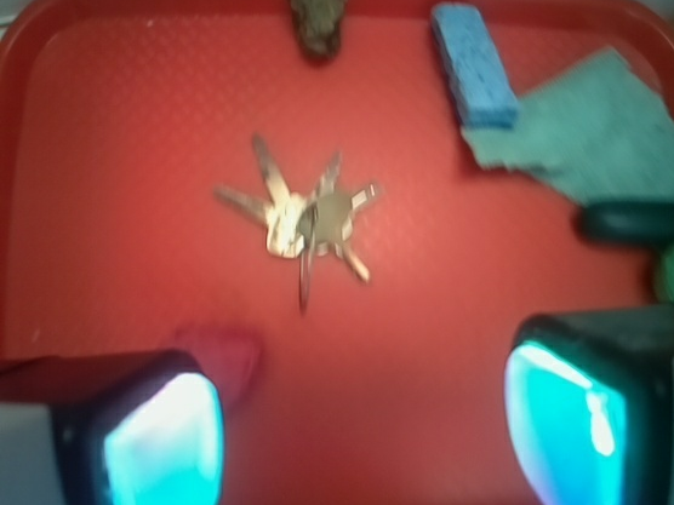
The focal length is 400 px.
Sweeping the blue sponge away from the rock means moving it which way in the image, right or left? right
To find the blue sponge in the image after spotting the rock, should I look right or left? right
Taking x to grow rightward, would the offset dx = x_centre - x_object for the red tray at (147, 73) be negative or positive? positive
